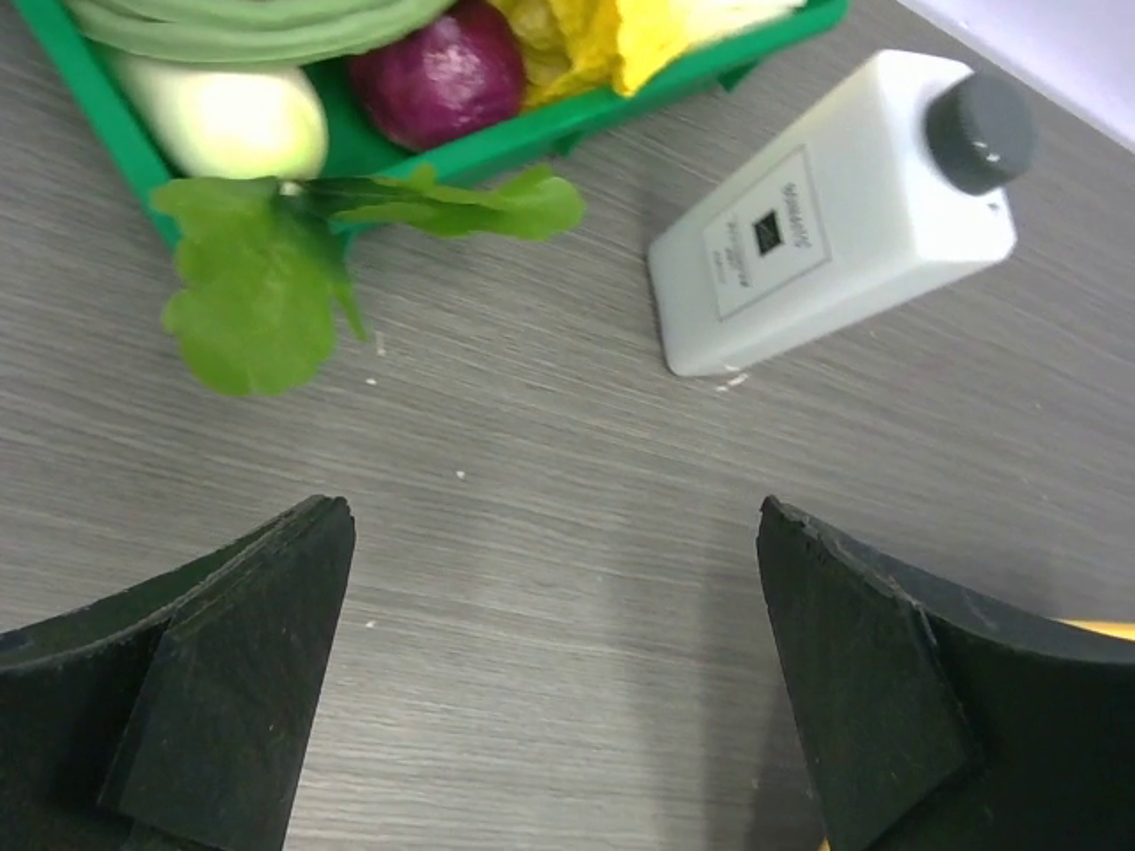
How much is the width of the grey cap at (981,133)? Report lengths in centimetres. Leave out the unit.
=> 3.4
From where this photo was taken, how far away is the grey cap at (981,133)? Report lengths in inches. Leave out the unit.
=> 8.1
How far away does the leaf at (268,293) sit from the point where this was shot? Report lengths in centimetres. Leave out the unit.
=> 20.4
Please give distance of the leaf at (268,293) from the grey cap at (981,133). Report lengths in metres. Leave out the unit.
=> 0.218
